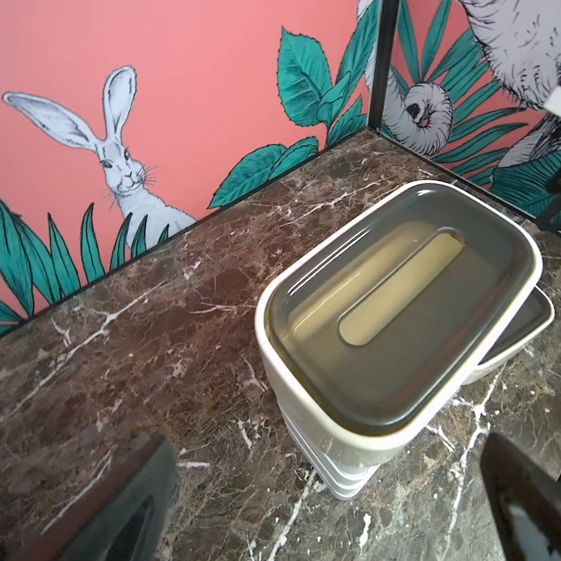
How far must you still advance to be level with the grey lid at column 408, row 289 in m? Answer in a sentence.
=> Looking down the gripper's axis, the fingertips are behind the grey lid at column 408, row 289 by 0.117 m.
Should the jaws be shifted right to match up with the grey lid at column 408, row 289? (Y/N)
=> Y
